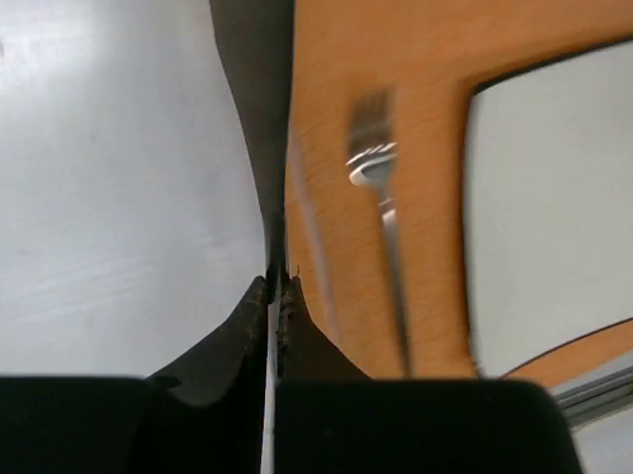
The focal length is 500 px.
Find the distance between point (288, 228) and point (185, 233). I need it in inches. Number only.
2.3
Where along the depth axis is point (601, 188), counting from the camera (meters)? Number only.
0.336
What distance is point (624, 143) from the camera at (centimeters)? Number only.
32.8
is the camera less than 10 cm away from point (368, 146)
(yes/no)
No.
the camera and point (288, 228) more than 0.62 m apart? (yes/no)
No.
